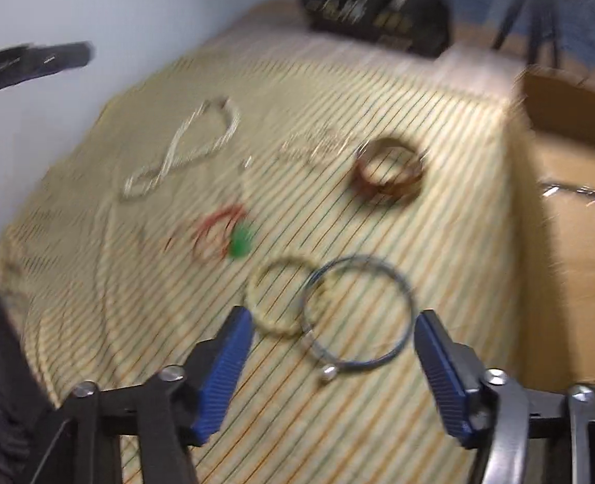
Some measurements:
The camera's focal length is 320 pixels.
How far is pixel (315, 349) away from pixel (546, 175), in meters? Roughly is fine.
About 0.22 metres
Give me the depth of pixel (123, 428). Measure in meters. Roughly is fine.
About 0.06 metres
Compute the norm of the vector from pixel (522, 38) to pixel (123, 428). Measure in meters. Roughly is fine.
About 0.65 metres
